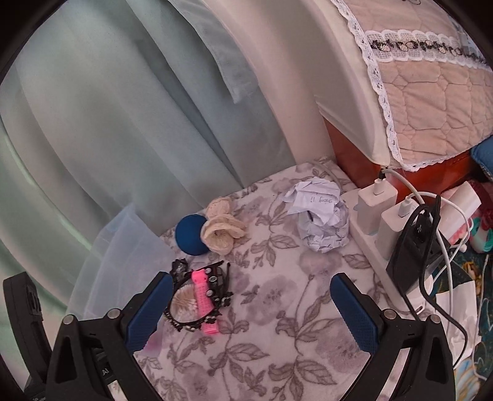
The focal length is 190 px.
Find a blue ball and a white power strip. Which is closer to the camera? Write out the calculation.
Blue ball: at (187, 234), depth ≈ 33.3 cm
White power strip: at (365, 241), depth ≈ 19.0 cm
Depths: 19.0 < 33.3
Closer to the camera: white power strip
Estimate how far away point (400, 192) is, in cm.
16.8
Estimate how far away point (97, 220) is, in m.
0.409
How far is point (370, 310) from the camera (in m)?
0.064
